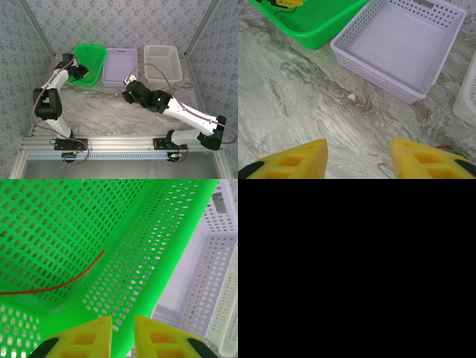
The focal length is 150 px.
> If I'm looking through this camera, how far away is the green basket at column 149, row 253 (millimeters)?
Around 191 millimetres.
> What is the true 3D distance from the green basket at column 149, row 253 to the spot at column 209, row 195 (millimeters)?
Around 116 millimetres.
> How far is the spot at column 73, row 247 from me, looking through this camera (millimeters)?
Around 187 millimetres.
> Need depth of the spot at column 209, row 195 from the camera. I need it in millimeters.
Around 197 millimetres.
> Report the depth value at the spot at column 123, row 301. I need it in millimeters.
Around 173 millimetres.
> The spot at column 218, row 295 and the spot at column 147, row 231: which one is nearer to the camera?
The spot at column 147, row 231.
